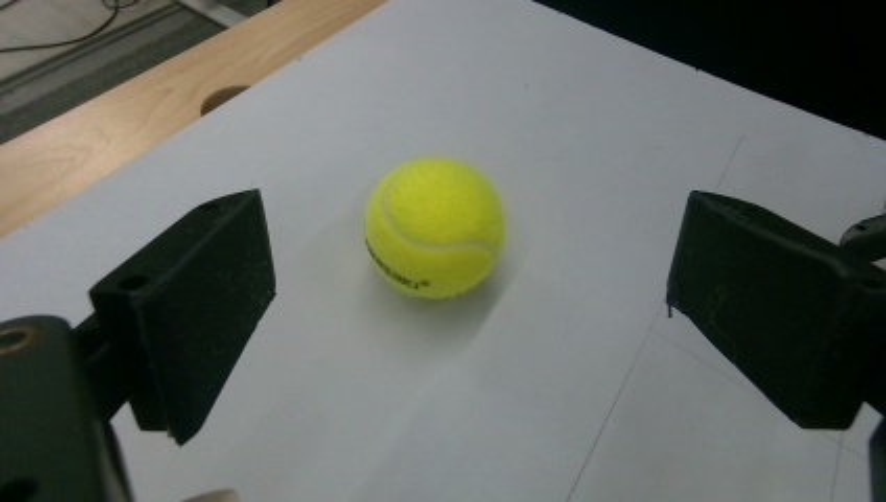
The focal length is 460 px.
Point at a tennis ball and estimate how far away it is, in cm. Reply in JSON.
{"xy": [435, 216], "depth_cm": 18.8}
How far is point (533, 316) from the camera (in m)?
0.232
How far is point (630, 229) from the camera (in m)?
0.270
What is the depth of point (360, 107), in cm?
31.5
